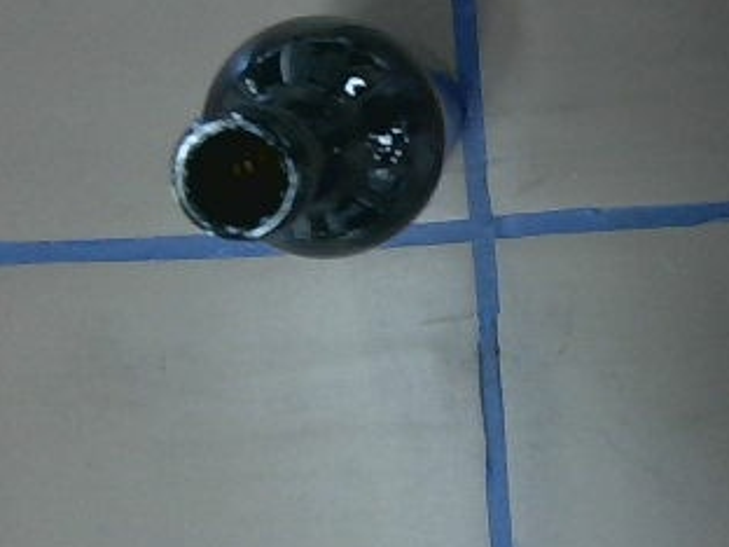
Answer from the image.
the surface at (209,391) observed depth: 50.2 cm
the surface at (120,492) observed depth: 51.7 cm
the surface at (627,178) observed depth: 45.5 cm
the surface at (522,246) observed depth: 46.8 cm
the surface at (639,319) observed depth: 46.6 cm
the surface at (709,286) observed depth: 45.9 cm
